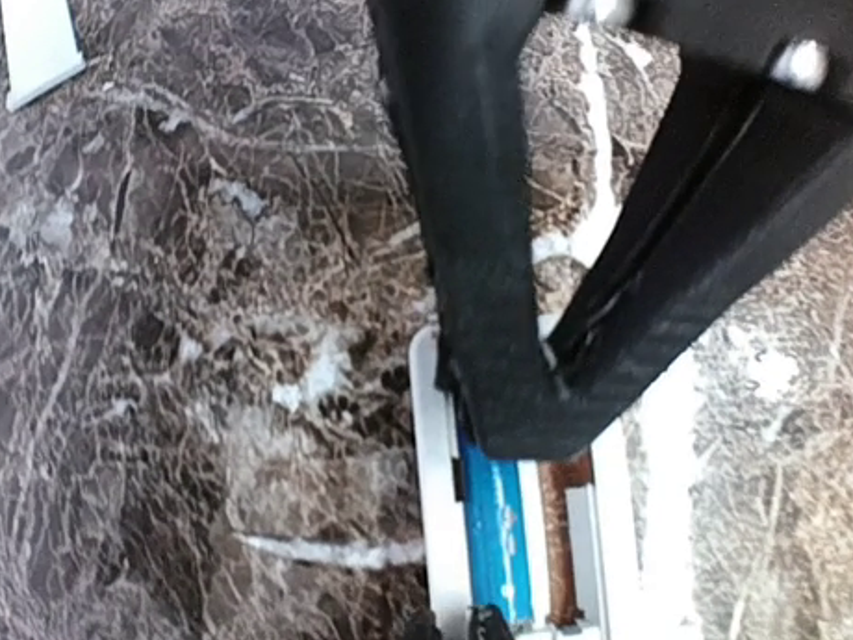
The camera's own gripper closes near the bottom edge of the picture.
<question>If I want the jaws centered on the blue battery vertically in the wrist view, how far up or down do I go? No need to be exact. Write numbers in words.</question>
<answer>fourteen millimetres up</answer>
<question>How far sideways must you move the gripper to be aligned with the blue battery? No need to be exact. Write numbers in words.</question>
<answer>six millimetres to the right</answer>
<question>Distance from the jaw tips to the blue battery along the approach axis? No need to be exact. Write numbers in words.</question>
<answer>seventeen millimetres</answer>
